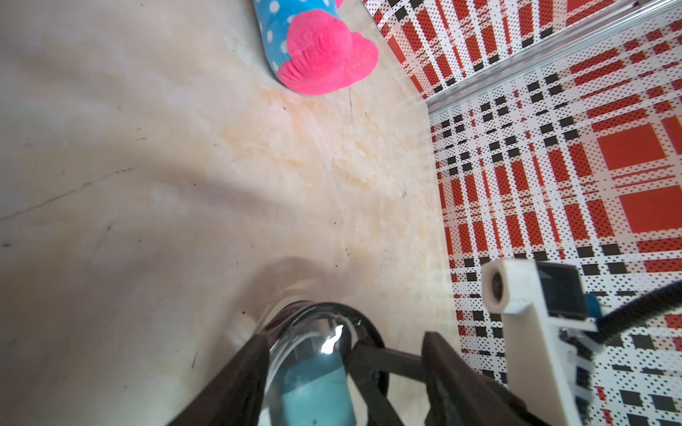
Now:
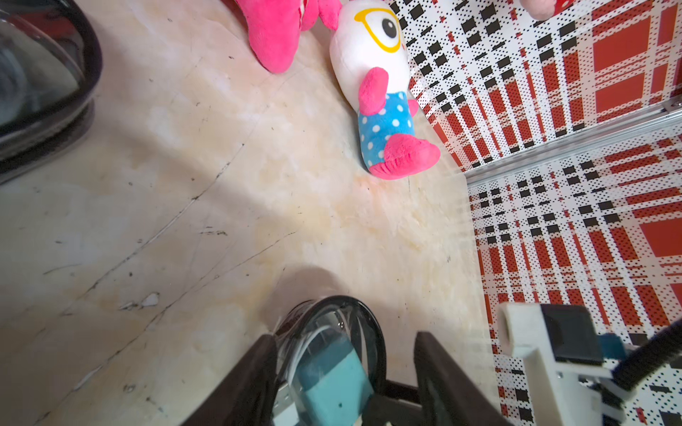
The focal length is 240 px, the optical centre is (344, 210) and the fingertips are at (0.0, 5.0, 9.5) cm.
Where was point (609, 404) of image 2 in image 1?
[582, 357]
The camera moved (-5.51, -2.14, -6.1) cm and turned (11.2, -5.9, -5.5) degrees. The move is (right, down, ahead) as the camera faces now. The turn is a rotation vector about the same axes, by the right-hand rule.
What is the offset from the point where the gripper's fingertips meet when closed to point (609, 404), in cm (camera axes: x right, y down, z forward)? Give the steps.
Same point in image 1: (582, 357)
Lens distortion: small
With the camera's turn undone = (582, 357) rotated by (-11.2, 5.9, 5.5) degrees = (667, 492)
Shift in y = 492 - 404 = 88 px
Pixels from centre = 492 - 210 = 282 px
Depth = (focal length * move down - pixels from centre * move ahead) / shift = (240 * (-2.14) - 282 * (-6.1)) / 88 = (-513.6 - (-1720.2)) / 88 = 1206.6 / 88 = 13.7 cm
Right of the camera: about 15.2 cm
Down from the camera: about 10.4 cm
Offset = (right, down, depth) - fingertips = (15.2, 10.4, 13.7) - (0.0, 5.0, 9.5) = (15.2, 5.4, 4.2) cm
Is that point where the fingertips would close? no
